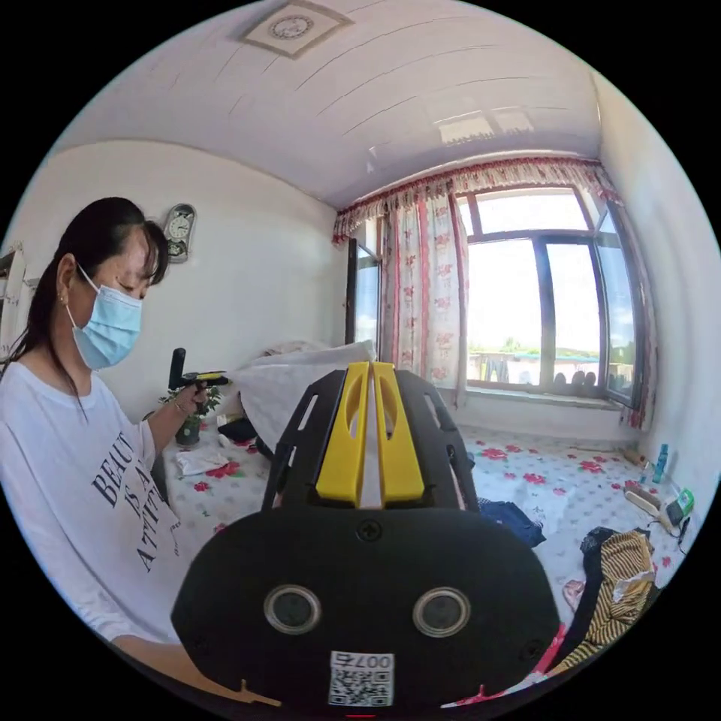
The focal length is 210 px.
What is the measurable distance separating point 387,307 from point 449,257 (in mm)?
761

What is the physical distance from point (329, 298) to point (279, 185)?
4.747 feet

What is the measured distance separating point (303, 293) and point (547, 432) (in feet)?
8.514

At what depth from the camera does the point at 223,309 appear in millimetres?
1484

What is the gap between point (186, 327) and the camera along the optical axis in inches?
50.38

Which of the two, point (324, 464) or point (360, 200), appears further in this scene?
point (360, 200)

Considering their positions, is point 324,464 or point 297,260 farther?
point 297,260

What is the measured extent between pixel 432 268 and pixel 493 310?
0.676 meters

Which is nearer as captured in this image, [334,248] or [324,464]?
[324,464]

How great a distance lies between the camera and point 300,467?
0.066 m

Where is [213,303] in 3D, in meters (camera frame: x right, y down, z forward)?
(-1.202, -0.529, 1.421)

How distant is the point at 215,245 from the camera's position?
1.365 metres

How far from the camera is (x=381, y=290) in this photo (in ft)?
6.820

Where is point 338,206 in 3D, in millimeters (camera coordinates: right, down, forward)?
(-304, -2031, 2205)

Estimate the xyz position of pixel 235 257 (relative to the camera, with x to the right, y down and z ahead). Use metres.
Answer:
(-1.108, -0.963, 1.508)

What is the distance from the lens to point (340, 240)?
88.30 inches

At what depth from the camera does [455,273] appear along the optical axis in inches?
63.82

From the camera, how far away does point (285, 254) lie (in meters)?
1.856

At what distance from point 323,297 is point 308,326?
0.383 meters

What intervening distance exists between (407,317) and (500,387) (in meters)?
1.082

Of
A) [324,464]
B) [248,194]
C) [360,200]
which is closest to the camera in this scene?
[324,464]

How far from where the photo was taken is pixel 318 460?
69 millimetres

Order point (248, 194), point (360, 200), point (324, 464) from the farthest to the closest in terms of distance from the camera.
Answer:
point (360, 200)
point (248, 194)
point (324, 464)
